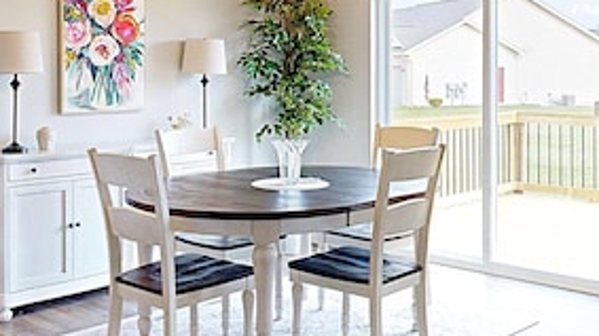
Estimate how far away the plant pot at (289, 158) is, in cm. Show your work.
Opposite edges: (290, 138), (290, 185)
True size ≈ 21.7 cm
Apparent size = 185 - 138 = 47 px
Focal length ≈ 810 px
Distance from the camera = focal length * true size / apparent size = 810 * 21.7 / 47 = 374.0 cm
